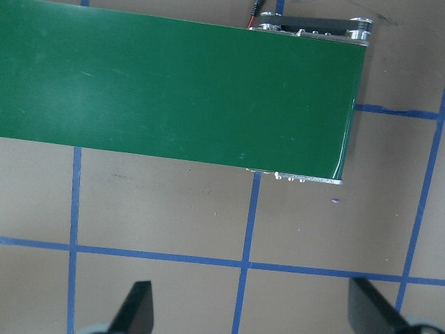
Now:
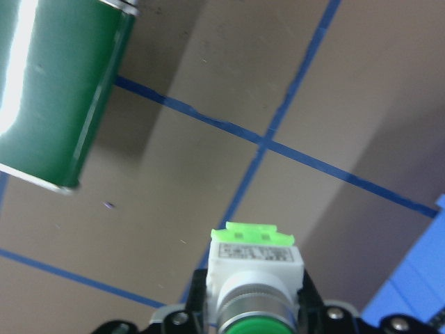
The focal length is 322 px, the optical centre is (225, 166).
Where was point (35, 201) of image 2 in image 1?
[277, 213]
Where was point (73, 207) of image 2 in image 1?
[306, 210]
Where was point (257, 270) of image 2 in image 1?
out of view
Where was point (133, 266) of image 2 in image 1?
[359, 248]
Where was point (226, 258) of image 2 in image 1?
out of view
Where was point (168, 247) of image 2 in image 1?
[384, 223]
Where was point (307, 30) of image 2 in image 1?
out of view
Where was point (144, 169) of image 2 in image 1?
[356, 164]
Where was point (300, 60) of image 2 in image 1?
out of view
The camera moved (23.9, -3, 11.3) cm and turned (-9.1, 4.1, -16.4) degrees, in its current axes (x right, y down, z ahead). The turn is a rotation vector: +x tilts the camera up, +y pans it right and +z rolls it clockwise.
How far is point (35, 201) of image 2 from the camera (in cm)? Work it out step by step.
Match in image 1: (277, 213)
Lens distortion: small
Corrected for the turn = (277, 213) rotated by (9.1, -4.1, 16.4) degrees = (245, 171)
Disparity in x = 245 - 35 = 210 px
Pixels from centre = 245 - 225 = 20 px
Depth = (focal length · move right - pixels from centre · move ahead) / disparity = (322 · 23.9 - 20 · 11.3) / 210 = (7695.8 - 226) / 210 = 7469.8 / 210 = 35.6 cm
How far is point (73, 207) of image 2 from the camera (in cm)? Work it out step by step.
Match in image 1: (306, 210)
Lens distortion: small
Corrected for the turn = (306, 210) rotated by (9.1, -4.1, 16.4) degrees = (273, 176)
Disparity in x = 273 - 73 = 200 px
Pixels from centre = 273 - 225 = 48 px
Depth = (focal length · move right - pixels from centre · move ahead) / disparity = (322 · 23.9 - 48 · 11.3) / 200 = (7695.8 - 542.4) / 200 = 7153.4 / 200 = 35.8 cm
